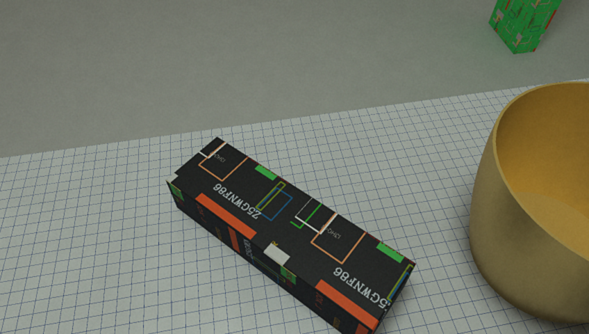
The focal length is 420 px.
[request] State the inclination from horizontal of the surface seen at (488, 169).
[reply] 87°.
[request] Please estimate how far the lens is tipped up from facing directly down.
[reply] 38°.
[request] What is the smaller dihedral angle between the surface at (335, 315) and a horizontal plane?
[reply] 90°.
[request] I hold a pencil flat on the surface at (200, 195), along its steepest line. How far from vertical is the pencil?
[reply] 90°.
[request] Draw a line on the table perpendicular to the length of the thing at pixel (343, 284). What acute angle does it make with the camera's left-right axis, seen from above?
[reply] 52°.
